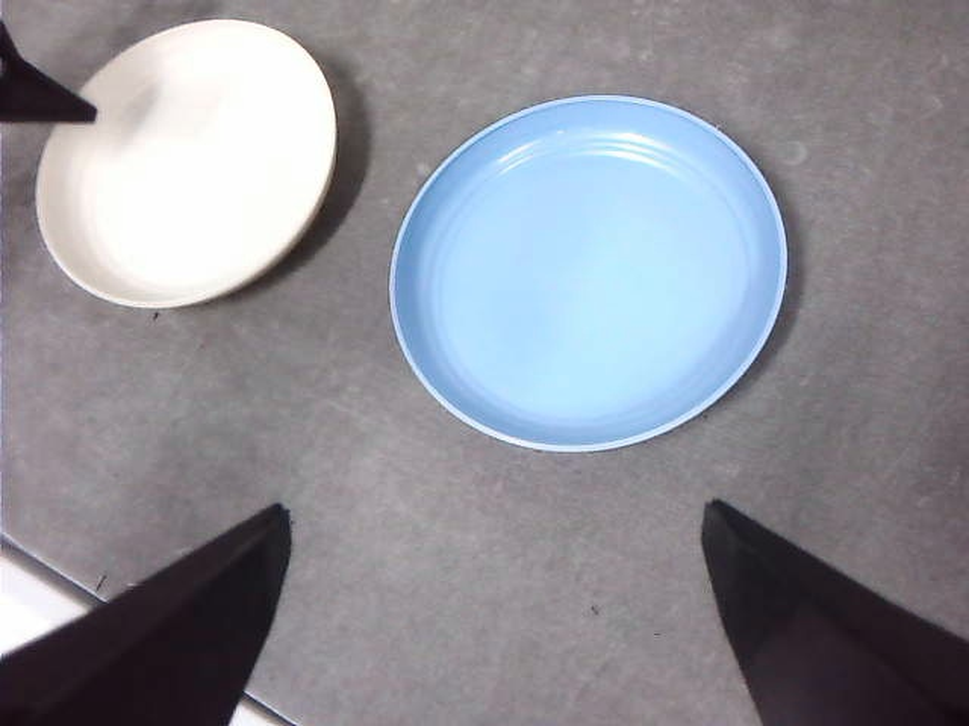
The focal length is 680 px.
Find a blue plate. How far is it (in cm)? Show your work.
Position in the image: (589, 273)
Opposite edges: (389, 273), (786, 273)
Apparent size = 786 − 389 = 397 px
Physical size ≈ 20.0 cm
Depth = focal length × physical size / apparent size = 680 × 20.0 / 397 = 34.3 cm
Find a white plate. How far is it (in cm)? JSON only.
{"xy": [190, 159], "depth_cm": 45.0}
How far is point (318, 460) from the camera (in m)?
0.37
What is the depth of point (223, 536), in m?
0.11
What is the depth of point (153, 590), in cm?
9.0
